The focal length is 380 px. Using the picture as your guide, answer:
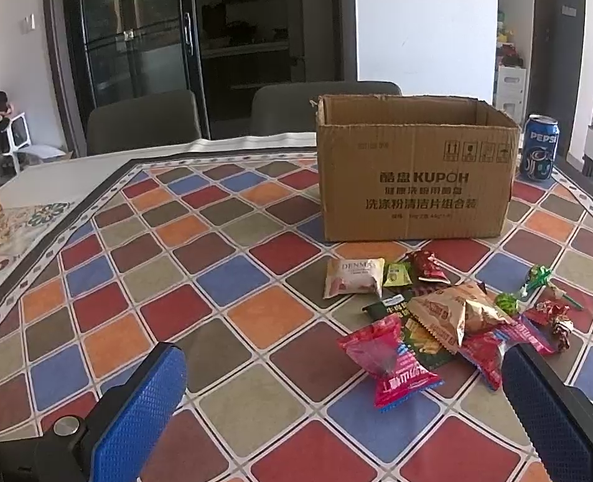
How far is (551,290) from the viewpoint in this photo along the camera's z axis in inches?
13.39

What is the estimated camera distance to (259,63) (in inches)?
129.43

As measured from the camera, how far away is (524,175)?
59.0cm

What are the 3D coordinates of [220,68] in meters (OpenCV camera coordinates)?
(-0.760, -1.628, 3.349)

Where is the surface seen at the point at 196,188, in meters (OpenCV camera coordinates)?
(-0.181, -0.093, 0.666)

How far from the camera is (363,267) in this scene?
0.379 meters

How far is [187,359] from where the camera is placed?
0.336 meters

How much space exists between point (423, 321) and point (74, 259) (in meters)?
0.481

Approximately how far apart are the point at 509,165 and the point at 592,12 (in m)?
2.668

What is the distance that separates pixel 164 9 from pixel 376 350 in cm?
183.8

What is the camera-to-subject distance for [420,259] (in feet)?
1.309

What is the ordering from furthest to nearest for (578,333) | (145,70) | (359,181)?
1. (145,70)
2. (359,181)
3. (578,333)

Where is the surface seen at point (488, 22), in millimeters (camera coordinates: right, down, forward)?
(772, -919, 1256)

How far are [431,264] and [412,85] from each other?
131.5 cm

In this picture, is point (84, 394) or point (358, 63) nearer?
point (84, 394)

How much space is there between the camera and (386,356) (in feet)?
0.909

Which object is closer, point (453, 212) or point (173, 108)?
point (453, 212)

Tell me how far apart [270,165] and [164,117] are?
0.471 metres

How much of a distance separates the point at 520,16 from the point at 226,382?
411.3 cm

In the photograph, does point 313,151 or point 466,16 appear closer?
point 313,151

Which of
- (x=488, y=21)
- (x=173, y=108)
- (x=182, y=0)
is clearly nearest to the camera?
(x=173, y=108)

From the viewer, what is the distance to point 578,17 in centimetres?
203.6

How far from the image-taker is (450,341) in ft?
0.971
